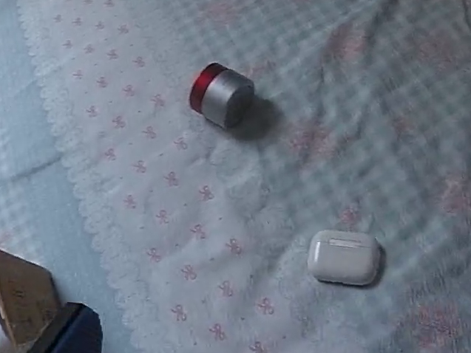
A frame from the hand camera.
> A person stands in front of the camera, facing it. Which of their hands, left or right, is nearer to the white earbud case at <343, 257>?
left
> If you were moving the white earbud case at <343, 257> instead, would you move it left or right, as the camera sees it, to put it dead centre?
left
